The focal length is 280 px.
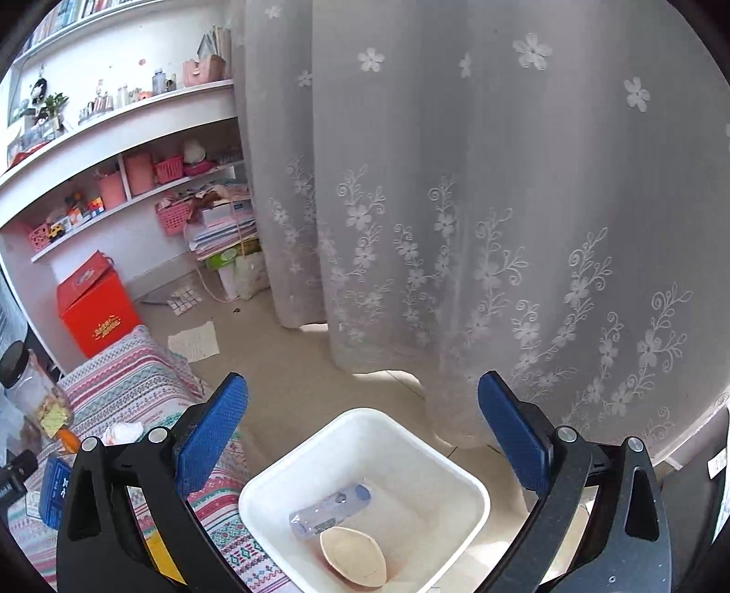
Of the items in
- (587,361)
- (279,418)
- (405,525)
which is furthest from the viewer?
(279,418)

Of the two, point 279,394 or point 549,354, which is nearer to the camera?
point 549,354

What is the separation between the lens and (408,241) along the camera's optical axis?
469mm

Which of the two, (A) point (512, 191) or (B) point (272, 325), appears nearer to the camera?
(A) point (512, 191)

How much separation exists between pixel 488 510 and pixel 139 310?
1.307 m

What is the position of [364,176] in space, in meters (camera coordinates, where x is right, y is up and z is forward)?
(-0.001, 0.180, 0.400)

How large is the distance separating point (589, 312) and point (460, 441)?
1.200ft

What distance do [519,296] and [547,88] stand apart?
22.1 centimetres

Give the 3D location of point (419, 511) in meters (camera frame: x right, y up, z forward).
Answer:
(0.093, -0.366, 0.377)

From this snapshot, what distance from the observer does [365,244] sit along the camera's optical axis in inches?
18.46

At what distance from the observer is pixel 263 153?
547 mm

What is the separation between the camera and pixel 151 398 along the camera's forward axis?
0.336 meters

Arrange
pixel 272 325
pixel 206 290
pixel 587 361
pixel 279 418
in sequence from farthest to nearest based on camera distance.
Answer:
pixel 206 290
pixel 272 325
pixel 279 418
pixel 587 361

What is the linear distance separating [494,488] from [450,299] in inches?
16.73

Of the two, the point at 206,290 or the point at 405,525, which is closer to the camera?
the point at 405,525

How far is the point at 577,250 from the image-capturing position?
240 millimetres

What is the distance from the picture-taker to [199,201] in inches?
30.63

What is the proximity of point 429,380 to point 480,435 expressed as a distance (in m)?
0.162

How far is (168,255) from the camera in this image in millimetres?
1046

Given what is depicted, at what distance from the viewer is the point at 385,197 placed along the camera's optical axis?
1.376 ft

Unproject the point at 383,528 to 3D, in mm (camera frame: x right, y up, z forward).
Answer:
(33, -402, 370)

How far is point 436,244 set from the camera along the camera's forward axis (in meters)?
0.449

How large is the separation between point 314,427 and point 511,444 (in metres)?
0.600
